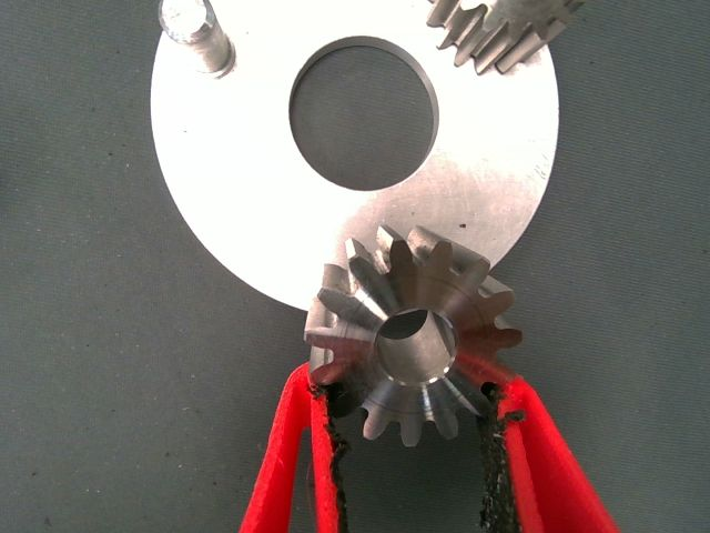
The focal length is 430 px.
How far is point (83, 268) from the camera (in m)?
0.140
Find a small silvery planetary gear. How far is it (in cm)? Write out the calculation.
Pixel: (375, 321)
Opposite edges: (348, 264), (484, 412)
Apparent size = √((484 − 348)² + (412 − 264)²) = 201 px
Physical size ≈ 4.0 cm
Depth = focal length × physical size ÷ apparent size = 430 × 4.0 ÷ 201 = 8.6 cm
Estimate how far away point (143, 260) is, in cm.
14.2
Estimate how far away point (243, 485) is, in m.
0.153
